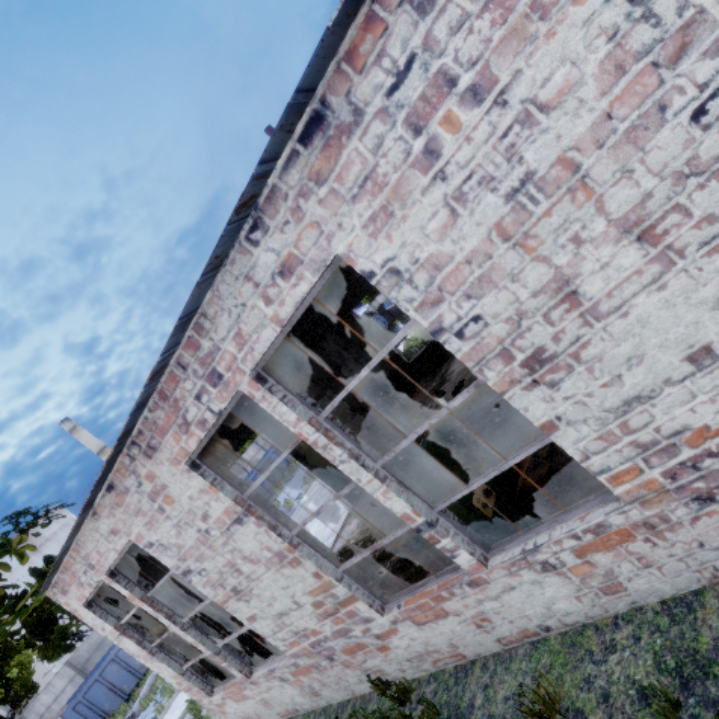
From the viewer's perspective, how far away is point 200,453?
6.31 metres

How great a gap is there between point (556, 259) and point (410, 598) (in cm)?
470

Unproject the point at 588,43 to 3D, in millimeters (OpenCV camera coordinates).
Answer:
(1236, -1708, 2445)

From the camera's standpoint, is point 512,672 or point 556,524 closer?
point 556,524

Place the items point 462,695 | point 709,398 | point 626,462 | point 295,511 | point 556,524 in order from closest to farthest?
point 709,398 → point 626,462 → point 556,524 → point 462,695 → point 295,511

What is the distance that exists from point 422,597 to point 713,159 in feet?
17.3

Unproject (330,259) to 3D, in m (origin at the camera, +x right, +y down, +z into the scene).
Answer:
(-0.22, -0.79, 3.79)

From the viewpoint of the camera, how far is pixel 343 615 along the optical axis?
262 inches

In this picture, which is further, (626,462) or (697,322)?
(626,462)

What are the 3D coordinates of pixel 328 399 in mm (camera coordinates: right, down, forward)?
(-526, 714, 8938)

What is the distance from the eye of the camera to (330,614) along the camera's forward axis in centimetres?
676

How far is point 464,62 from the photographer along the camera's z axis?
2.73 metres

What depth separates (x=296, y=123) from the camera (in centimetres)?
329

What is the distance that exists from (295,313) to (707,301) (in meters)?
3.15

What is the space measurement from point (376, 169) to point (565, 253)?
1.39 meters

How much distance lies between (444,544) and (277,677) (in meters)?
5.41

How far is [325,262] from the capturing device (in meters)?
3.83

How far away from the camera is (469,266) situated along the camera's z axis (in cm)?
338

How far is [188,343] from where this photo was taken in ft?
16.2

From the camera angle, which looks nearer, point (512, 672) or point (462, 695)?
point (512, 672)

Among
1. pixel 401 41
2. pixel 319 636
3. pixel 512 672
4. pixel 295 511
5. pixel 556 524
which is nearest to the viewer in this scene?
pixel 401 41

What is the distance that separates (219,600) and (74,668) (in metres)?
31.8

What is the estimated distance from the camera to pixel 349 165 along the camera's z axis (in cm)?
333
